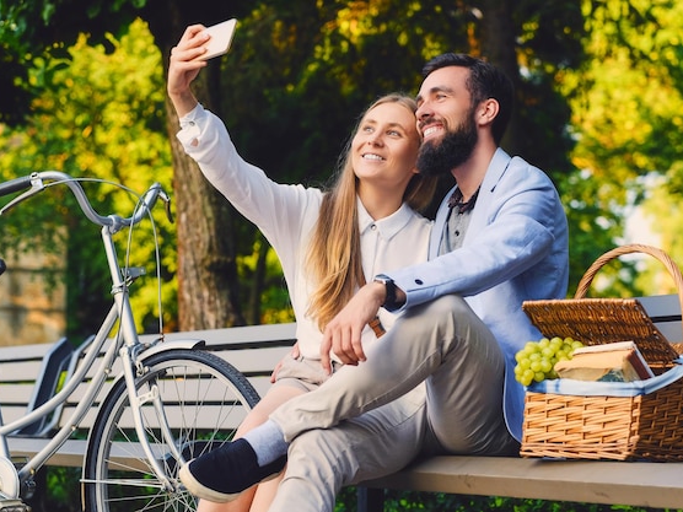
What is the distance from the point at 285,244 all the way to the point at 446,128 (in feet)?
2.33

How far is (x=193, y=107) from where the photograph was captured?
373 centimetres

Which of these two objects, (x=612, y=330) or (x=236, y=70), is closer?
(x=612, y=330)

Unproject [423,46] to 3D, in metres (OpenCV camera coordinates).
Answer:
(0.84, -2.15, 11.97)

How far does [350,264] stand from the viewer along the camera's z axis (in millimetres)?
3818

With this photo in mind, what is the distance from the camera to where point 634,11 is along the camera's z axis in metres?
10.2

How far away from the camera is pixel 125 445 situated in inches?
164

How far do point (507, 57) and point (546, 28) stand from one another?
2.65 meters

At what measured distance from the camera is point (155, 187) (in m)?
4.04

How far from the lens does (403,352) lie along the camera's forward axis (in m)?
3.02

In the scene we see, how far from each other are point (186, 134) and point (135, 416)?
0.93m

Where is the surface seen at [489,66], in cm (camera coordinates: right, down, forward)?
(48, -61, 379)

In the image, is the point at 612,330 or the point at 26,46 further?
the point at 26,46

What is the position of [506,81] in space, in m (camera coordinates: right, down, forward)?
(0.53, -0.56, 3.78)

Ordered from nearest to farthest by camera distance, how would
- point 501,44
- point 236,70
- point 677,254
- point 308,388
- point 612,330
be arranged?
point 612,330, point 308,388, point 501,44, point 236,70, point 677,254

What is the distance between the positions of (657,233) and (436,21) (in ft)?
41.2

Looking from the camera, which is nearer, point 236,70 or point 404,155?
point 404,155

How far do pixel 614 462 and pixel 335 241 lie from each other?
134cm

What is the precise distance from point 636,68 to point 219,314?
659 centimetres

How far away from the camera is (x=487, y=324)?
3.39 metres

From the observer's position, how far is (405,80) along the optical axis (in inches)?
482

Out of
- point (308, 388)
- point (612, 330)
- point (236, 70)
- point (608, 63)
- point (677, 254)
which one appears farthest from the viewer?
point (677, 254)

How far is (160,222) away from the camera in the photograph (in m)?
16.3
